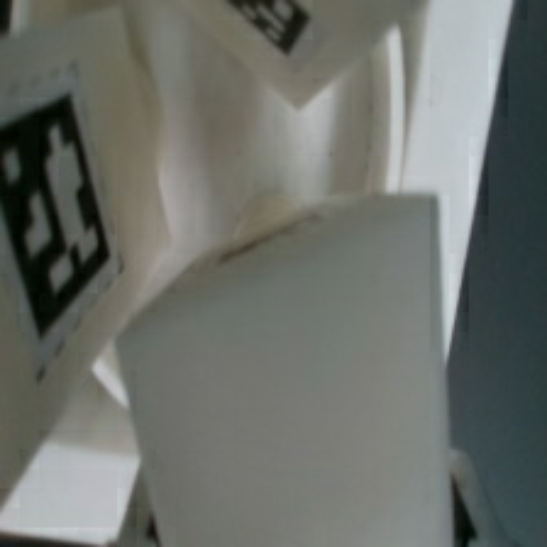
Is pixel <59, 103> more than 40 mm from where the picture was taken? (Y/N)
Y
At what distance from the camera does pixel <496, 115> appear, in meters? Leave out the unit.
0.130
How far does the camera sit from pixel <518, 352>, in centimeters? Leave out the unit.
14.8
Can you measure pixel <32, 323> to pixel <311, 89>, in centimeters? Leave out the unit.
5.9
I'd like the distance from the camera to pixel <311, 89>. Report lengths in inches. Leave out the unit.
3.3
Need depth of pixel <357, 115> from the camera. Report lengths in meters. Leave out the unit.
0.118
